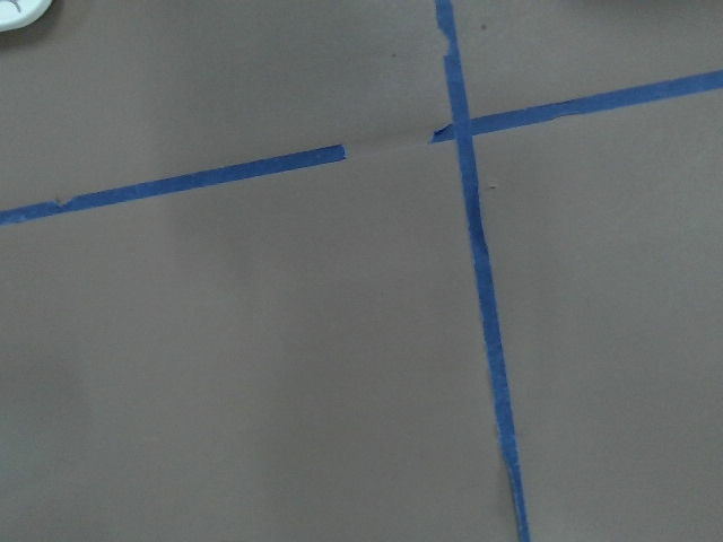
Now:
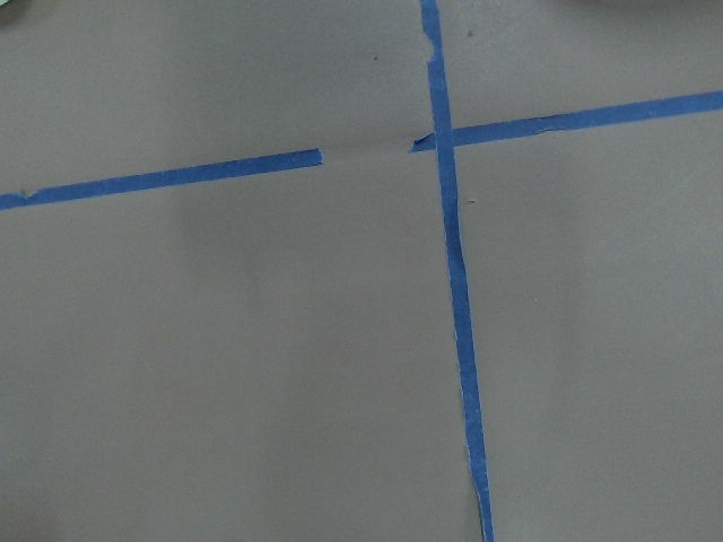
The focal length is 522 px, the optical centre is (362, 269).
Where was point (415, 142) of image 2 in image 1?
[434, 134]
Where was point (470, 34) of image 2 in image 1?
[483, 27]
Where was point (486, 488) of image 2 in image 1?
[517, 463]
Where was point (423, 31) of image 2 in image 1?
[437, 26]
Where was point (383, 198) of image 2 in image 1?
[406, 188]
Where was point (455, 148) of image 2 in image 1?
[474, 137]
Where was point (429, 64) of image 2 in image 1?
[446, 58]
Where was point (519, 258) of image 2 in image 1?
[540, 239]
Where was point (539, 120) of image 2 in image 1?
[553, 106]
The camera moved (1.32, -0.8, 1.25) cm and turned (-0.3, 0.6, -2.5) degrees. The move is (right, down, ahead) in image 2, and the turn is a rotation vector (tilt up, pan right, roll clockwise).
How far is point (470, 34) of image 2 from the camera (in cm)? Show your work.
In image 1: (483, 27)
Lens distortion: small
Without the rotation = (483, 27) rotated by (0.3, -0.6, 2.5) degrees = (488, 30)
Parallax in x = 488 - 470 = 18 px
Pixels from centre = 488 - 362 = 126 px
Depth = (focal length * move right - pixels from centre * move ahead) / parallax = (522 * 1.32 - 126 * 1.25) / 18 = (689.04 - 157.5) / 18 = 531.54 / 18 = 29.5 cm
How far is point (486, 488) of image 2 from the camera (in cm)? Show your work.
In image 1: (517, 463)
Lens distortion: small
Without the rotation = (517, 463) rotated by (0.3, -0.6, 2.5) degrees = (502, 466)
Parallax in y = 466 - 488 = -22 px
Pixels from centre = 466 - 269 = 197 px
Depth = (focal length * move down - pixels from centre * move ahead) / parallax = (522 * (-0.8) - 197 * 1.25) / (-22) = (-417.6 - 246.25) / (-22) = -663.85 / (-22) = 30.2 cm
